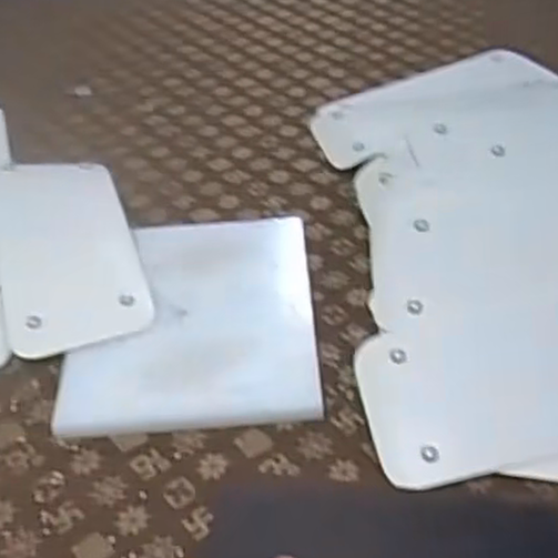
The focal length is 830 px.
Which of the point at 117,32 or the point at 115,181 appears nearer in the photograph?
the point at 115,181

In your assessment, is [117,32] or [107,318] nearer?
[107,318]

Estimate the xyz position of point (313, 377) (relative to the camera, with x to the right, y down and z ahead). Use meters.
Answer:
(0.027, 0.076, 0.640)

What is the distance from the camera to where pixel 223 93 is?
1003 millimetres

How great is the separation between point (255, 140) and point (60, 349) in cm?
36.2

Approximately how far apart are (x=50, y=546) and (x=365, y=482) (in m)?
0.218

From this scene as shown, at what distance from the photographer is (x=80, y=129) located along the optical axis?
954 millimetres

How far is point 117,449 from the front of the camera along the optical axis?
0.610 meters

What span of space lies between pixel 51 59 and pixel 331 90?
37.2cm

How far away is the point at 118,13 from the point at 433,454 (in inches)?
33.44

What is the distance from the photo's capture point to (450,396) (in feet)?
1.984

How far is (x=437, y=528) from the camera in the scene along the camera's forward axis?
0.560 metres

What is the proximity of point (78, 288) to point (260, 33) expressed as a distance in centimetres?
55.0

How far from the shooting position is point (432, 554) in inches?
21.65

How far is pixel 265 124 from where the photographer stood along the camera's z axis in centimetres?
94.7

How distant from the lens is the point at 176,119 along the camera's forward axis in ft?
3.172

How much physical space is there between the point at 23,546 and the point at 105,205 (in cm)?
35.8

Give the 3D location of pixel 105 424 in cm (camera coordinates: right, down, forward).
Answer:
(-12.9, 10.9, 62.5)

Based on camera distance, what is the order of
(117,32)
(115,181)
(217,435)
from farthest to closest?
(117,32), (115,181), (217,435)

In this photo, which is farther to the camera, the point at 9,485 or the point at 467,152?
the point at 467,152

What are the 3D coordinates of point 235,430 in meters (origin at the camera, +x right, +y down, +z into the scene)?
(-0.032, 0.113, 0.619)

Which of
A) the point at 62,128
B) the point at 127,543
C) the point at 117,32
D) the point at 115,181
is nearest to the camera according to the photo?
the point at 127,543

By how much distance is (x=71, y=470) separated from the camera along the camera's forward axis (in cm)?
59.8
